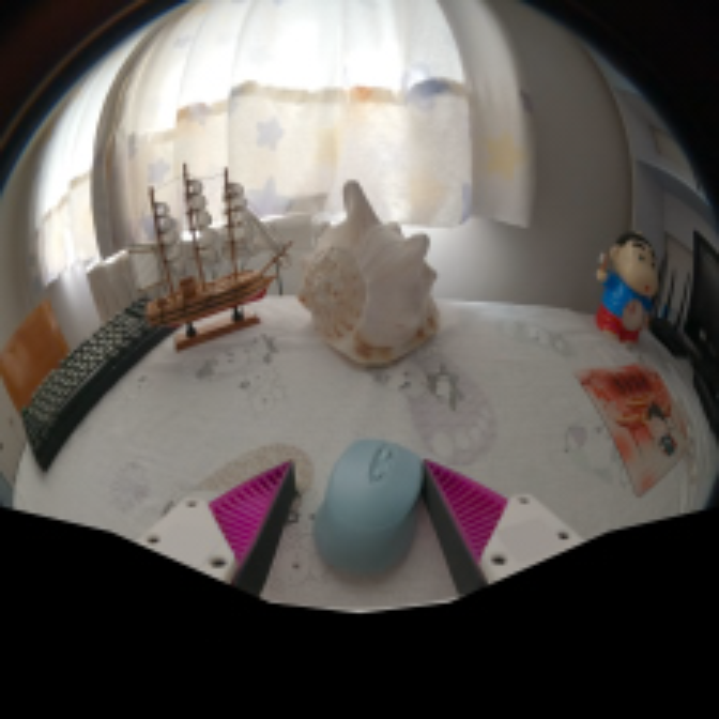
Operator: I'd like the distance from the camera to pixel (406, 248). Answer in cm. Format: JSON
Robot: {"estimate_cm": 26.0}
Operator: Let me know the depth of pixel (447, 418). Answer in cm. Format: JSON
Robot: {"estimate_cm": 24.3}
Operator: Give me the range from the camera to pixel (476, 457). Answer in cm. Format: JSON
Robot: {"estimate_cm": 20.8}
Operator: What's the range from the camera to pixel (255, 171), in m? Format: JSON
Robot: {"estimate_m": 0.452}
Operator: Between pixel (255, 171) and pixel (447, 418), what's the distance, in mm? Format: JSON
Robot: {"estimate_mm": 568}
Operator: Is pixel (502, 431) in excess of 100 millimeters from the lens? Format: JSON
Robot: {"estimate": true}
